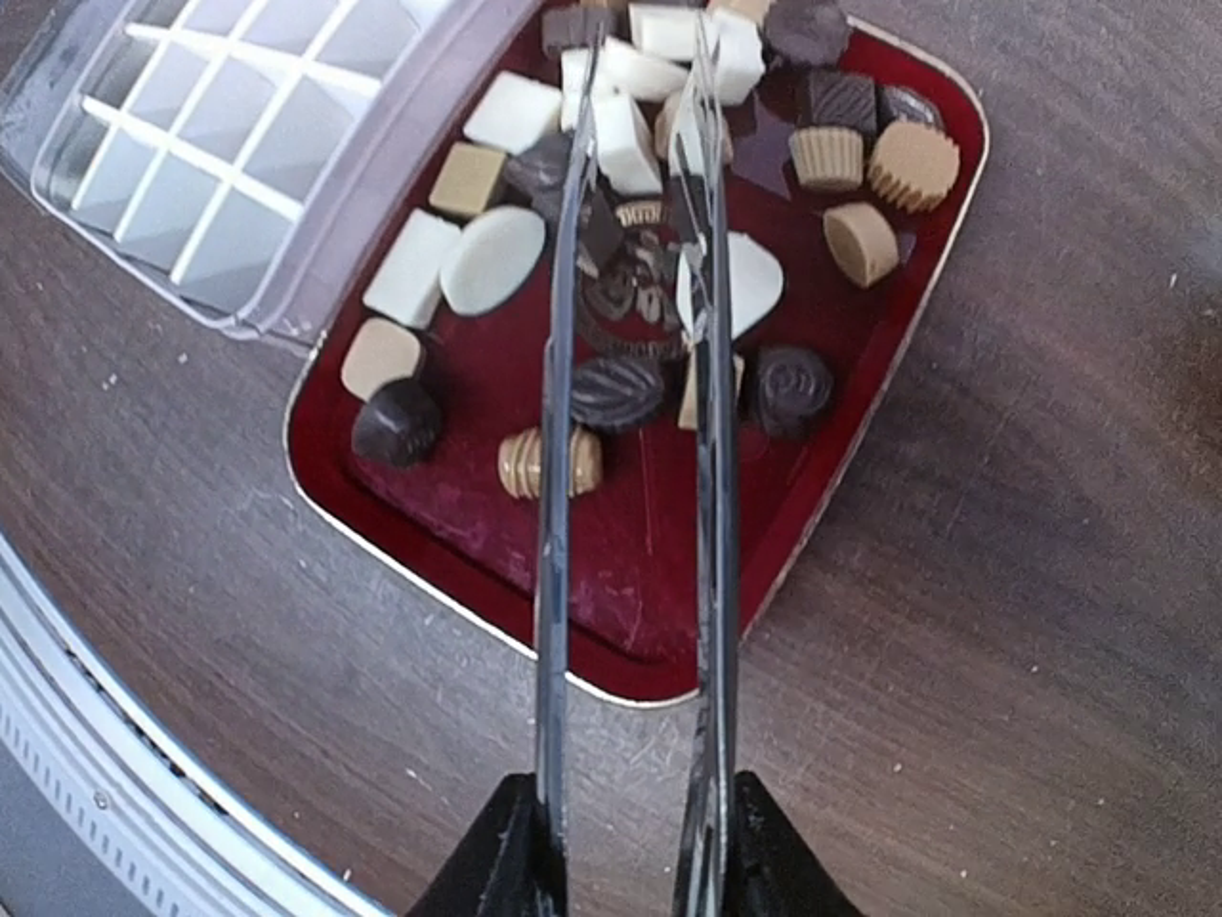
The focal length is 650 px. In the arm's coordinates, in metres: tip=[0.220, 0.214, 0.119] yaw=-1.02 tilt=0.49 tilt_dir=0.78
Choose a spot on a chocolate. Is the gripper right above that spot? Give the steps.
Chocolate: pixel (396, 430)
Where the gripper would land: (670, 644)
Offset right in the image ~ -0.079 m
Offset up in the image ~ 0.068 m
Image right, in the arm's axes = (cos(yaw), sin(yaw)) = (cos(-1.02), sin(-1.02)) = (0.523, -0.852)
Image up, in the arm's axes = (-sin(yaw), cos(yaw)) = (0.852, 0.523)
Move = offset right * image right + offset up * image up = -0.079 * (0.523, -0.852) + 0.068 * (0.852, 0.523) = (0.017, 0.103) m
Target = tip + move = (0.220, 0.214) + (0.017, 0.103) = (0.237, 0.317) m
Distance to move = sqrt(0.017**2 + 0.103**2) = 0.104 m
Lined up (within 0.02 m)? 0.104 >= 0.02, so no
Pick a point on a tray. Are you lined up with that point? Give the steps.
Tray: pixel (443, 524)
Where the gripper would land: (670, 644)
Offset right in the image ~ -0.075 m
Offset up in the image ~ 0.039 m
Image right, in the arm's axes = (cos(yaw), sin(yaw)) = (cos(-1.02), sin(-1.02)) = (0.523, -0.852)
Image up, in the arm's axes = (-sin(yaw), cos(yaw)) = (0.852, 0.523)
Move = offset right * image right + offset up * image up = -0.075 * (0.523, -0.852) + 0.039 * (0.852, 0.523) = (-0.006, 0.084) m
Target = tip + move = (0.220, 0.214) + (-0.006, 0.084) = (0.214, 0.298) m
Distance to move = sqrt((-0.006)**2 + 0.084**2) = 0.084 m
Lined up (within 0.02 m)? 0.084 >= 0.02, so no
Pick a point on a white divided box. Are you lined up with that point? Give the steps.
White divided box: pixel (197, 138)
Where the gripper would land: (670, 644)
Offset right in the image ~ -0.167 m
Offset up in the image ~ 0.181 m
Image right, in the arm's axes = (cos(yaw), sin(yaw)) = (cos(-1.02), sin(-1.02)) = (0.523, -0.852)
Image up, in the arm's axes = (-sin(yaw), cos(yaw)) = (0.852, 0.523)
Move = offset right * image right + offset up * image up = -0.167 * (0.523, -0.852) + 0.181 * (0.852, 0.523) = (0.067, 0.237) m
Target = tip + move = (0.220, 0.214) + (0.067, 0.237) = (0.287, 0.451) m
Distance to move = sqrt(0.067**2 + 0.237**2) = 0.246 m
Lined up (within 0.02 m)? 0.246 >= 0.02, so no
